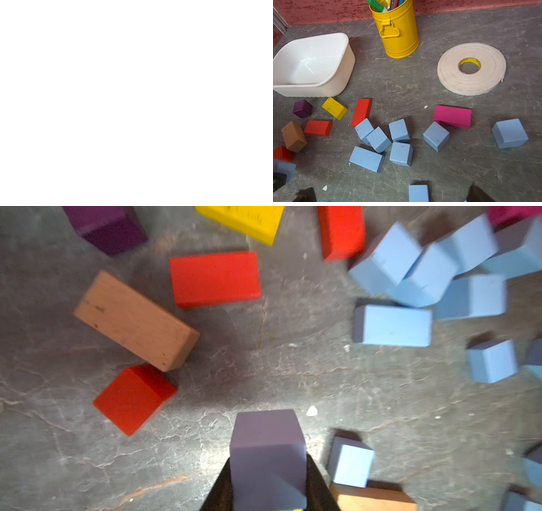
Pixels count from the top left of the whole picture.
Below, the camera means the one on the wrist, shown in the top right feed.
Measure the gap from the fingertips to the red wooden cube at pixel (x=281, y=153). Answer in mm. Answer: ~322 mm
